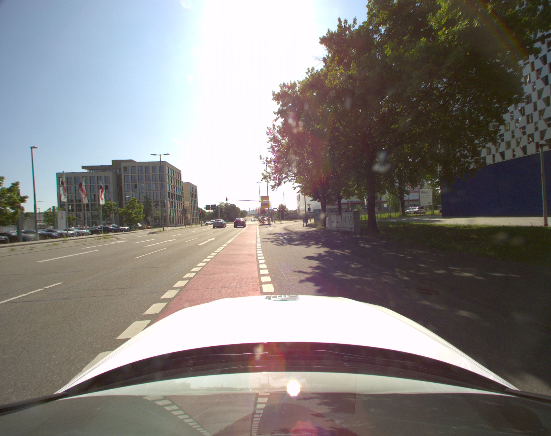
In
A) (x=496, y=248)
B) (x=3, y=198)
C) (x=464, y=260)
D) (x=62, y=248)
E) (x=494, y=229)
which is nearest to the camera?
(x=464, y=260)

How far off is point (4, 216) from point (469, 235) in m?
38.5

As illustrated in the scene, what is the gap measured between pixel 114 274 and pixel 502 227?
56.7ft

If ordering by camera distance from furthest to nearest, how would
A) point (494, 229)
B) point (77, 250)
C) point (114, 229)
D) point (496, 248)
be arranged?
point (114, 229)
point (77, 250)
point (494, 229)
point (496, 248)

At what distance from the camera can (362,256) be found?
23.9 ft

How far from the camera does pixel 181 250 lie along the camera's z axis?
34.0 feet

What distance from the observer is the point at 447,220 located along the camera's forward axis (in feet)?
63.1

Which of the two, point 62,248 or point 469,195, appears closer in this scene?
point 62,248

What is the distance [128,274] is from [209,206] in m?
68.7

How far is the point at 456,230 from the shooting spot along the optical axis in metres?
11.1

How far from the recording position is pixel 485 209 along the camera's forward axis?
1951cm

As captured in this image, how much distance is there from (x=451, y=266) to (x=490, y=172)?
2085cm

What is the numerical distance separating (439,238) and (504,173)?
15.1 metres

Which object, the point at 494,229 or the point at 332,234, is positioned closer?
the point at 494,229

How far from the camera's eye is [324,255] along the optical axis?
26.7ft

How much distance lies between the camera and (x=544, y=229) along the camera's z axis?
888 centimetres

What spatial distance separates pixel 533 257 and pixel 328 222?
14295 mm

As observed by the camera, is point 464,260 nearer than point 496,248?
Yes

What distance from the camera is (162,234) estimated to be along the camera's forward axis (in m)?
24.1

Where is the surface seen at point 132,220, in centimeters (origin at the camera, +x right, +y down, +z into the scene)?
(-2933, 71, 4107)

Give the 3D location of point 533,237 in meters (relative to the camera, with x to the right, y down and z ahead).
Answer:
(10.05, 0.79, 8.15)

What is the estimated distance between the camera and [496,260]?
225 inches

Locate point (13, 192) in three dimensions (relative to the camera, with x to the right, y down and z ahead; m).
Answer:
(-25.80, -2.31, 20.03)
